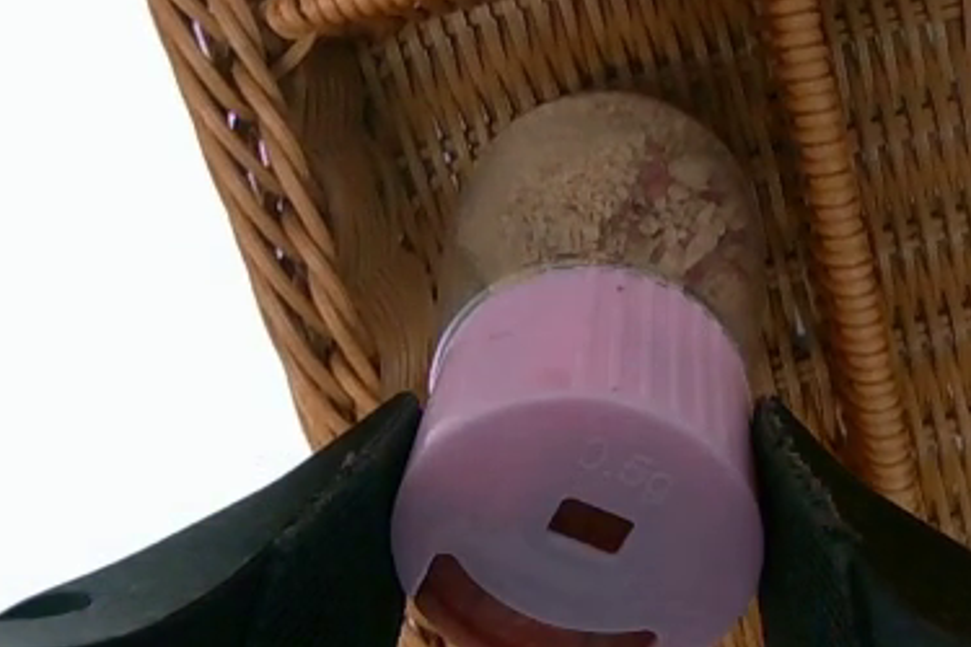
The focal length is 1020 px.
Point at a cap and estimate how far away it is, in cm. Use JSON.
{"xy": [578, 503], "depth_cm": 11.7}
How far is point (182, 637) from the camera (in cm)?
6.9
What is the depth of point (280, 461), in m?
0.260
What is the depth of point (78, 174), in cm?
24.0
